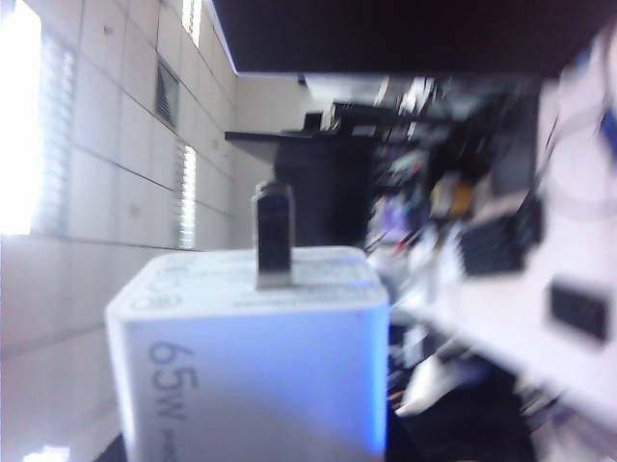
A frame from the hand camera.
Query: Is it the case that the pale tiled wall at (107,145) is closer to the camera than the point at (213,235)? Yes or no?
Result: yes
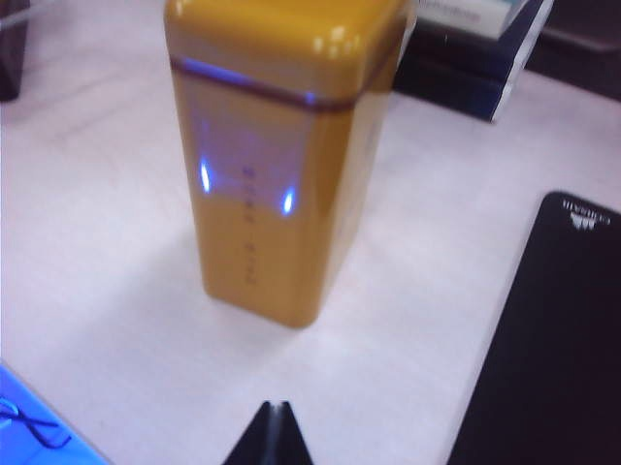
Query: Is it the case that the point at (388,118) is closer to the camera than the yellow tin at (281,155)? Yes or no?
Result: no
